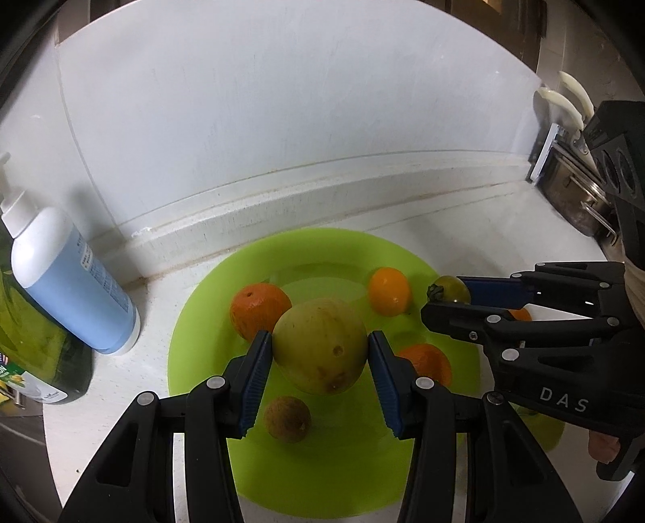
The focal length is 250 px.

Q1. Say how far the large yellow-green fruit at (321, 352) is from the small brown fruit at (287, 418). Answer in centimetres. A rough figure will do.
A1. 5 cm.

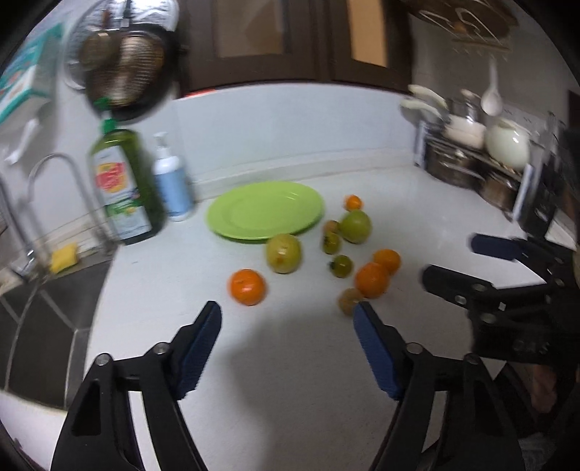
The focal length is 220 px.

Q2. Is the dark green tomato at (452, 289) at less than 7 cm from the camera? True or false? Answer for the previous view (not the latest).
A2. False.

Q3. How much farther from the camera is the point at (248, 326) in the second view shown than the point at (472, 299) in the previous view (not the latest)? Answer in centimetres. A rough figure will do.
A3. 9 cm.

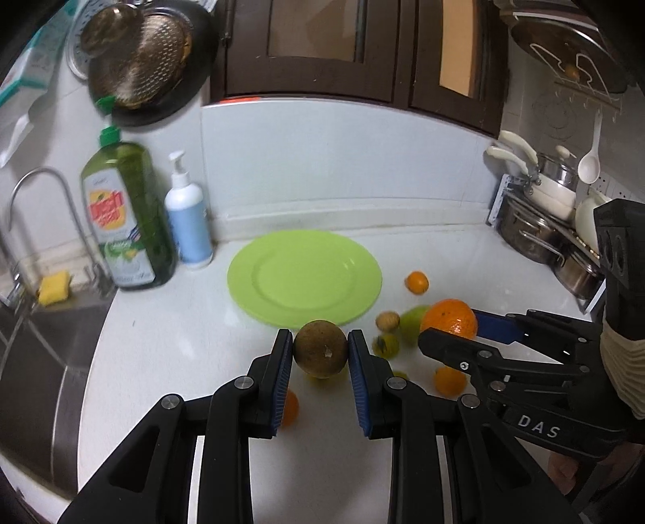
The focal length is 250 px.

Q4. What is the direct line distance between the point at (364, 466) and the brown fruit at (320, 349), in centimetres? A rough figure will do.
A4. 15 cm.

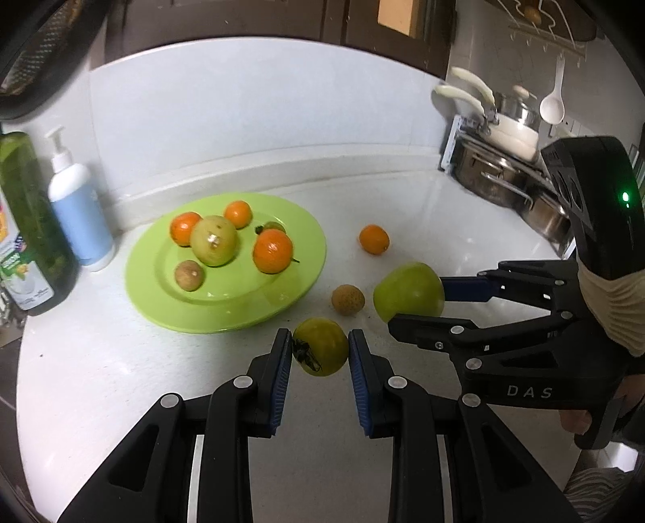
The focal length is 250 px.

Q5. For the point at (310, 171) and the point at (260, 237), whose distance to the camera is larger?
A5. The point at (310, 171).

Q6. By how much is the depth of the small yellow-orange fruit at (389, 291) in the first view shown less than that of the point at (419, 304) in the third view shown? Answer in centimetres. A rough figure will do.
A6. 17 cm.

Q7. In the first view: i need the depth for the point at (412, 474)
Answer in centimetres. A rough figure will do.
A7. 4 cm.

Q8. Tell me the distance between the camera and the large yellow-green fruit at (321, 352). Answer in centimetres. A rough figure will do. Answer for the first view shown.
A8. 10 cm.

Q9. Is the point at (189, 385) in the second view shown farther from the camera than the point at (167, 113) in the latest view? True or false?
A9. False.

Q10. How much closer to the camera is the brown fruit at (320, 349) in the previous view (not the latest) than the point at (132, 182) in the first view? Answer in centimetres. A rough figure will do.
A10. 4 cm.

